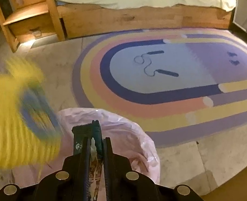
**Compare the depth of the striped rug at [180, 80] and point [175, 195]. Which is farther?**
the striped rug at [180, 80]

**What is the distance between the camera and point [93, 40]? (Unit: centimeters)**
about 113.9 centimeters

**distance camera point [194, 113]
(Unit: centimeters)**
about 68.5 centimeters

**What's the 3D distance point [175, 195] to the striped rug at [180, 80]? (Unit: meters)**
about 0.815 meters

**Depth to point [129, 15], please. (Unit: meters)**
about 1.103 meters

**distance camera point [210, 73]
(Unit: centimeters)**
about 85.8 centimeters

